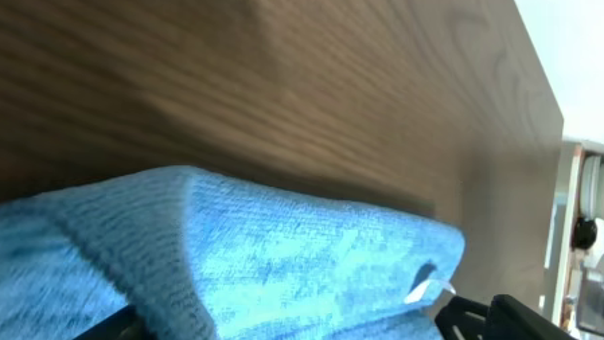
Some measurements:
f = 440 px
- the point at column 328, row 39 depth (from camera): 22cm
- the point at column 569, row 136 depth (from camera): 109cm
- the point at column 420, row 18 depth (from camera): 29cm
